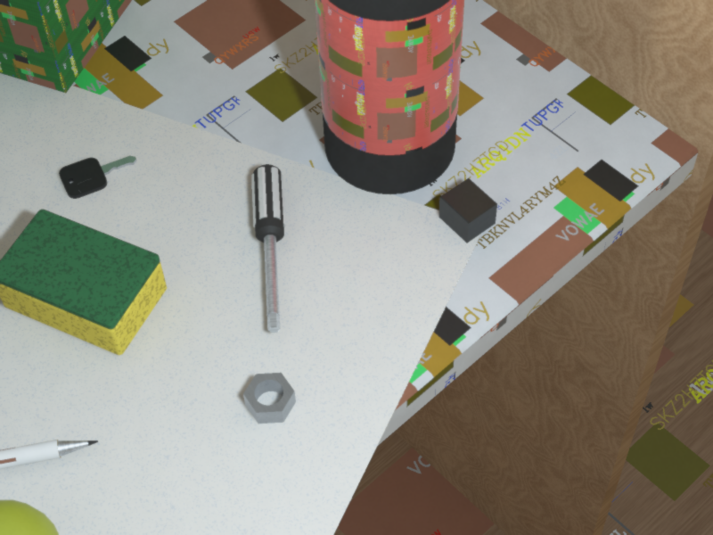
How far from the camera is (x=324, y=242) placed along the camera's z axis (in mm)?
825

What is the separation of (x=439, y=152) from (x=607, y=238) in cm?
12.2

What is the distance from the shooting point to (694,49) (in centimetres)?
80.8

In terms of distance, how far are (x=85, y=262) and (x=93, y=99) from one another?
0.554ft

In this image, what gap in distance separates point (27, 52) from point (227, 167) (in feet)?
0.526

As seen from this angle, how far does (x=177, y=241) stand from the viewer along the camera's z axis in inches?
32.58

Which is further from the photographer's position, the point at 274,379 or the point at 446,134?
the point at 446,134

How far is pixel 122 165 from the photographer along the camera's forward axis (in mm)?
861

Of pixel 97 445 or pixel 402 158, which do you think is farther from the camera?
pixel 402 158

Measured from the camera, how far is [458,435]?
148.4cm

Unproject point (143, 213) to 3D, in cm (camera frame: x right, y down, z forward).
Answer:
(-13.8, -3.5, 84.1)

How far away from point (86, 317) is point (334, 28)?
0.220 meters

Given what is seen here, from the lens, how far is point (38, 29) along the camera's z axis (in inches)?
33.68

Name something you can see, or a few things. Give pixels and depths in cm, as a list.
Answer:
- block [467,209]: 80.9 cm
- nut [266,385]: 75.7 cm

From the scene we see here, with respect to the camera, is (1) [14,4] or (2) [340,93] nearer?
(2) [340,93]

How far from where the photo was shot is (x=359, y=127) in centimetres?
79.7

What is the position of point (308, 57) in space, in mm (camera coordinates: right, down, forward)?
(-34, -149, 918)

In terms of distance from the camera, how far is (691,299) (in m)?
1.742
